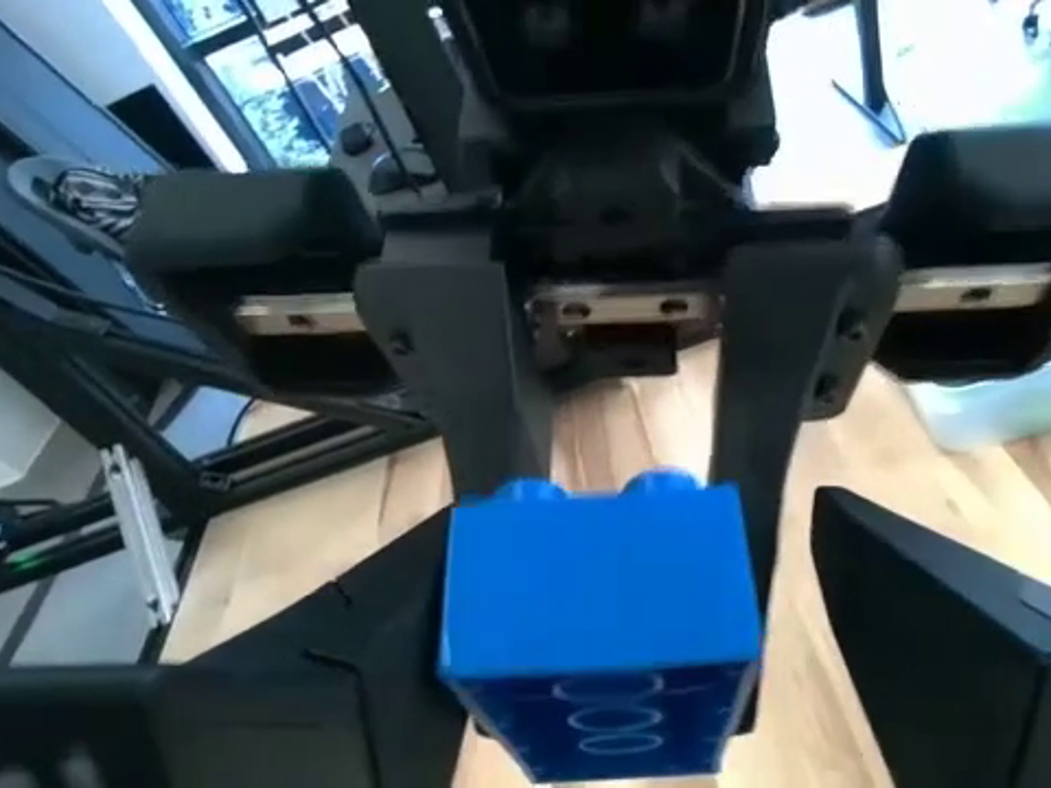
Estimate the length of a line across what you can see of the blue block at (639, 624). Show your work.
Physical size ≈ 3.3 cm
Edge pixels: (443, 634), (760, 618)
Size in pixels = sqrt((760 - 443)^2 + (634 - 618)^2) = 317 px
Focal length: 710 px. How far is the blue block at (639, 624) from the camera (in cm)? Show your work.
Depth = focal length * physical size / size in pixels = 710 * 3.3 / 317 = 7.4 cm
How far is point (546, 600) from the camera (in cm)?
7.7
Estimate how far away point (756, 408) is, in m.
0.128
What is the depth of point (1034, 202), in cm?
12.6
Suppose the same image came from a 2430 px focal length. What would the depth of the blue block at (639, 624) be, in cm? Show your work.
Depth = focal length * physical size / size in pixels = 2430 * 3.3 / 317 = 25.3 cm
